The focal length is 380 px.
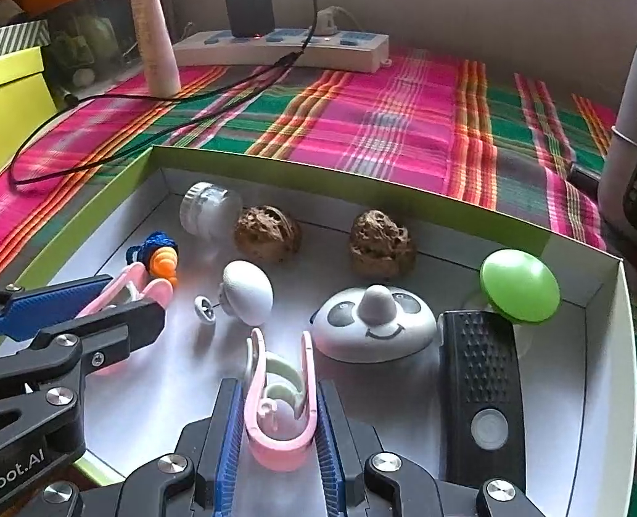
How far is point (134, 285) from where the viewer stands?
14.4 cm

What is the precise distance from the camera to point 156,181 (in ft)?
0.65

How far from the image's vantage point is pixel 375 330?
122 millimetres

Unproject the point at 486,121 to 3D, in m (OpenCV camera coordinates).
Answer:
(0.139, -0.113, 0.276)

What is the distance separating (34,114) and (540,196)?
49.5cm

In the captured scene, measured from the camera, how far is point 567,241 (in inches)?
5.29

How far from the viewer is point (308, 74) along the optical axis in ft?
1.11

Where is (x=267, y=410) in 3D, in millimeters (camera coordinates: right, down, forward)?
(-14, 44, 104)

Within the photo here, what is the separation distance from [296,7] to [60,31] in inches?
13.18

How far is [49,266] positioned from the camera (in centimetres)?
14.2

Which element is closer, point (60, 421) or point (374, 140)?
point (60, 421)

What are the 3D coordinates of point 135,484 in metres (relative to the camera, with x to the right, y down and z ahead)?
(-0.037, 0.046, 0.061)

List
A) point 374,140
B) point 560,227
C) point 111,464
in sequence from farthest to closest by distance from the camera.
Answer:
point 374,140
point 560,227
point 111,464

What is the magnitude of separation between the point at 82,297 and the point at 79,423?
0.242ft

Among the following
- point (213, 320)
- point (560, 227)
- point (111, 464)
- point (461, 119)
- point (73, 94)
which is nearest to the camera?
point (111, 464)

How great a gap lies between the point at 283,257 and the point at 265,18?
35.3cm

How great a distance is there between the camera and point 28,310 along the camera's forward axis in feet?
0.35

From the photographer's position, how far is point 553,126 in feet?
0.93

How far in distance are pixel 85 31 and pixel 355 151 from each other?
43.3 centimetres

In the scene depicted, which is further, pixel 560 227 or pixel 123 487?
pixel 560 227

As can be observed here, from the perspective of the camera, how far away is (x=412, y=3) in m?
0.40

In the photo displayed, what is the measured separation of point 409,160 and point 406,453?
17.3 cm

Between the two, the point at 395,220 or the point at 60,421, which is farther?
the point at 395,220
